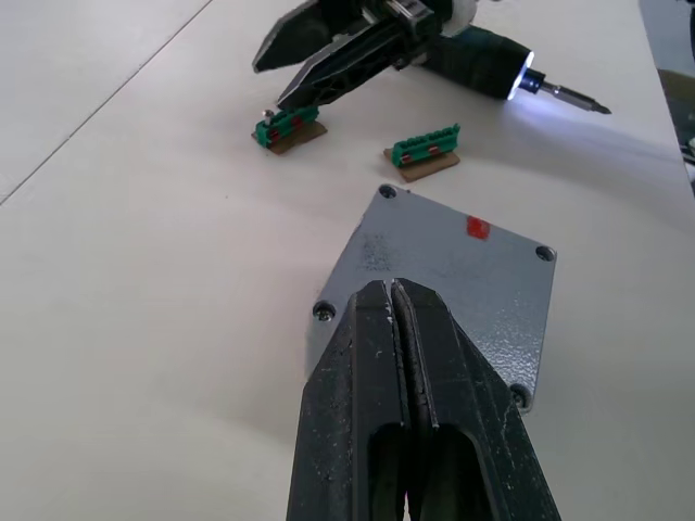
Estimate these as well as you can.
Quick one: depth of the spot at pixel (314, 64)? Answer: 0.222 metres.
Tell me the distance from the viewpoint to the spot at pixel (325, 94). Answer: 0.240 metres.
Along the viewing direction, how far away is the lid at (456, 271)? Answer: 0.149 metres.
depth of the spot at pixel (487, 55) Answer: 0.284 metres.
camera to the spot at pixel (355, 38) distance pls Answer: 0.219 metres.
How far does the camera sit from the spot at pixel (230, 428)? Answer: 0.158 metres.
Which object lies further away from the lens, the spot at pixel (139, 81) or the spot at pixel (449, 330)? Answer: The spot at pixel (139, 81).
